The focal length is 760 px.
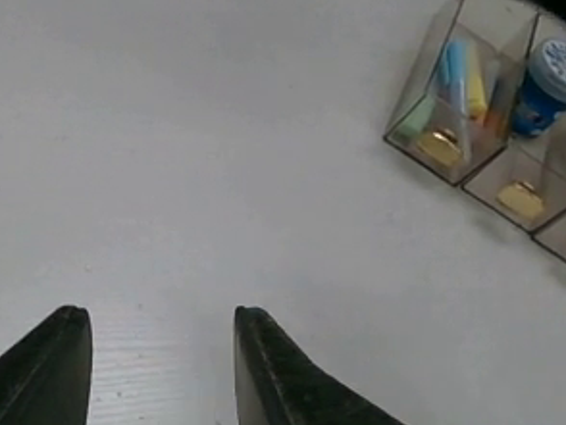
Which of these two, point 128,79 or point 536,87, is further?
point 536,87

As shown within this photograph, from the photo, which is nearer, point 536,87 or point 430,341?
point 430,341

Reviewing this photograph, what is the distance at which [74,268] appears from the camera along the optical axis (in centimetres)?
46.9

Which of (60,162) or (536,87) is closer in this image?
(60,162)

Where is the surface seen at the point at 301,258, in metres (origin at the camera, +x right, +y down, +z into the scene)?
(0.012, 0.034, 0.560)

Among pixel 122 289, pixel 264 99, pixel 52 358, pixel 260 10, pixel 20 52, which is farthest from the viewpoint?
pixel 260 10

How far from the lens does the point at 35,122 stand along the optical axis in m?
0.513

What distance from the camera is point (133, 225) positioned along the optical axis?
19.96 inches

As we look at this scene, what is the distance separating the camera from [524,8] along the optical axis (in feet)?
2.752

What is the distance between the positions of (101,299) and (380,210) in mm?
255

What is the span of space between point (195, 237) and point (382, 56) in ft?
1.012

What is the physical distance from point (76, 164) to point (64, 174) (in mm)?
13

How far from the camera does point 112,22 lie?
1.963 ft

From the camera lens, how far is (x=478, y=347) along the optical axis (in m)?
0.595

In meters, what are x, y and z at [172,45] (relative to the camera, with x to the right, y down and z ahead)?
(-0.092, -0.137, 0.616)

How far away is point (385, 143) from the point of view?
67.1 cm

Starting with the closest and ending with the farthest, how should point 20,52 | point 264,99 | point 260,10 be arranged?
point 20,52 → point 264,99 → point 260,10

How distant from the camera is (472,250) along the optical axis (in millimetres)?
649

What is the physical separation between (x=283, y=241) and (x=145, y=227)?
0.107 m

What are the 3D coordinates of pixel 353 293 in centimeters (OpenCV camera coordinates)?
(5.0, 6.0, 56.5)

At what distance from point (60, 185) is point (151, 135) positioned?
0.087m

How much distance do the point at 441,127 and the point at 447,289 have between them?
0.450 feet

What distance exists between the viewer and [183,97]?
23.29 inches
